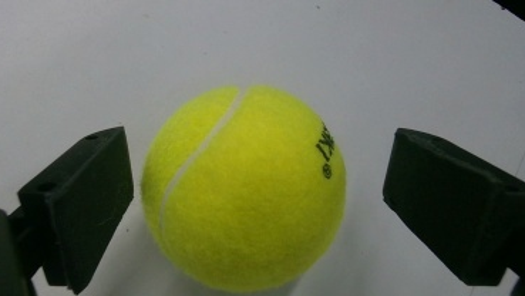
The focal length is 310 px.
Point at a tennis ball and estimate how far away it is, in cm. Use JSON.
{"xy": [244, 181], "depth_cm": 7.5}
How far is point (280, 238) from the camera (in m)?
0.077
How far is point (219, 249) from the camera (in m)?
0.077
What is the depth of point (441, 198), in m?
0.076
